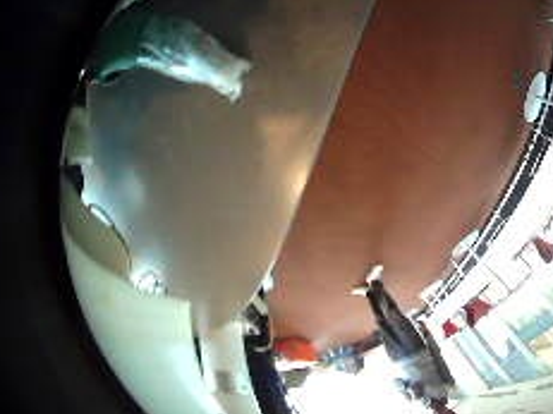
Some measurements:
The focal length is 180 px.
- the point at [508, 156] observed depth: 2.1 feet.
- the point at [312, 329] observed depth: 7.3 feet.
- the point at [456, 285] observed depth: 6.7 feet.
- the point at [307, 338] observed depth: 8.0 feet.
- the point at [367, 324] observed depth: 8.4 feet.
